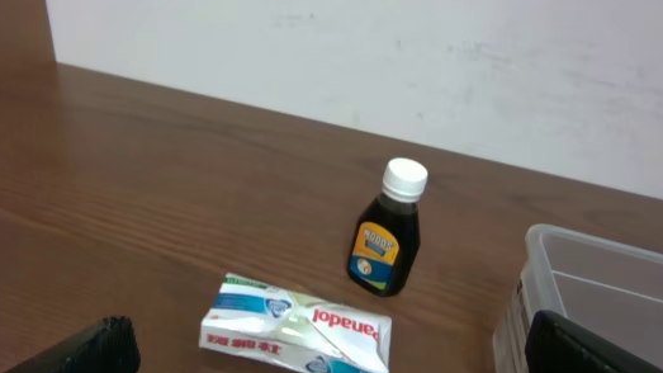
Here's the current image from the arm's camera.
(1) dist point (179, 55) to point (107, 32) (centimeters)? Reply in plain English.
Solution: About 12.0cm.
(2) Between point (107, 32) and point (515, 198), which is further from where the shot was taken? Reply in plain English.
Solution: Farther: point (107, 32)
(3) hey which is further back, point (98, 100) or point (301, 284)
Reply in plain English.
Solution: Point (98, 100), I'd say.
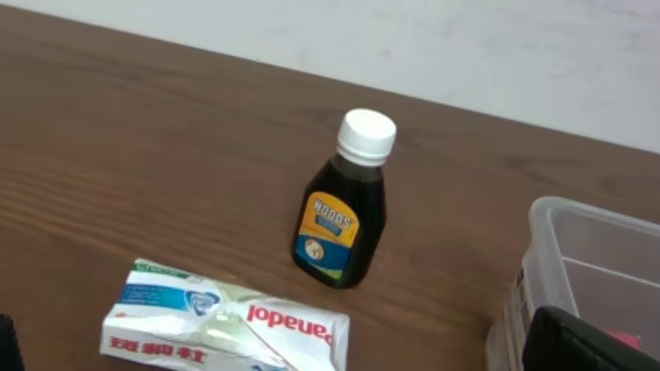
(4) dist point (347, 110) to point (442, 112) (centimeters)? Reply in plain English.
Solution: About 11.6cm.
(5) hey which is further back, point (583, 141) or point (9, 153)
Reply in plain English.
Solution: Point (583, 141), I'd say.
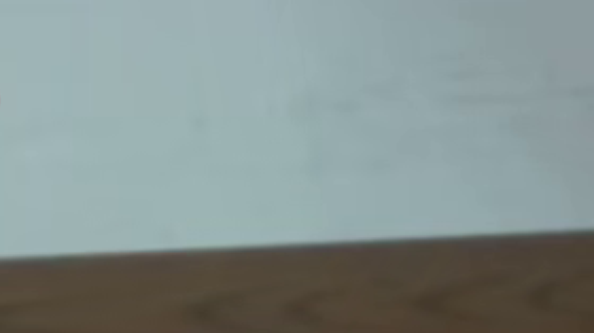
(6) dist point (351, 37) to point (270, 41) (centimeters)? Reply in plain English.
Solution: About 6.7cm.
